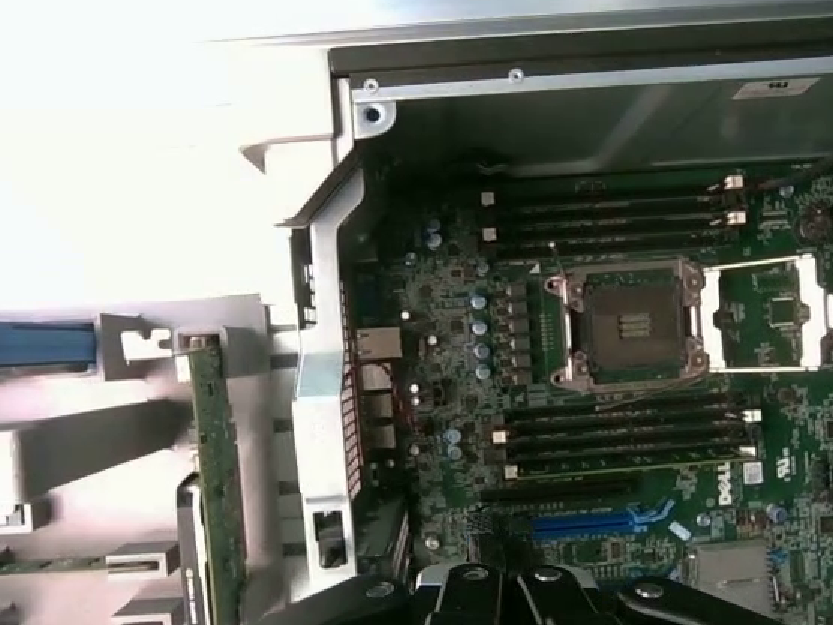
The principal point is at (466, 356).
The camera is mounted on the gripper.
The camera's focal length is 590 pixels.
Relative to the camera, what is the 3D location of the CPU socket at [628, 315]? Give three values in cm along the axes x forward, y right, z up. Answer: 35.2, 9.7, 2.5
